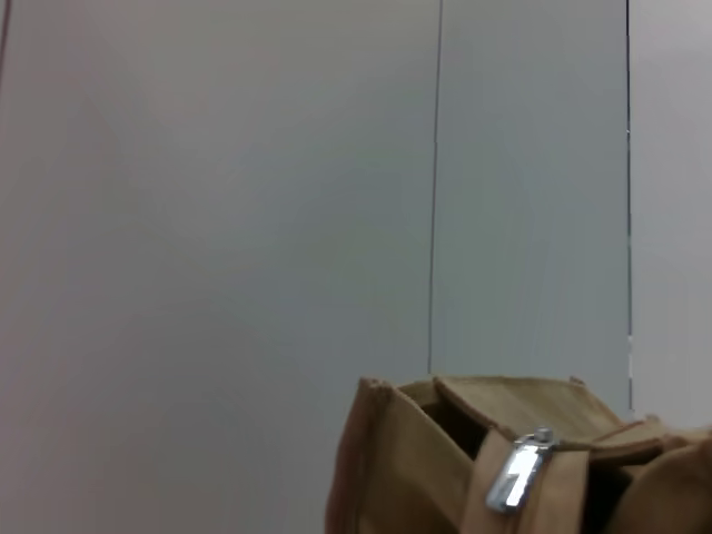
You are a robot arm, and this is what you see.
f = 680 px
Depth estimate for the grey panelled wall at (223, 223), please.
48.6 centimeters
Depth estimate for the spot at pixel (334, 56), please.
57.1 centimeters
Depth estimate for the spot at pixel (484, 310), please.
66.6 centimeters
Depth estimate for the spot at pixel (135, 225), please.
44.4 centimeters
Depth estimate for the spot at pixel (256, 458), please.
48.2 centimeters
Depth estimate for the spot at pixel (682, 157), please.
88.6 centimeters
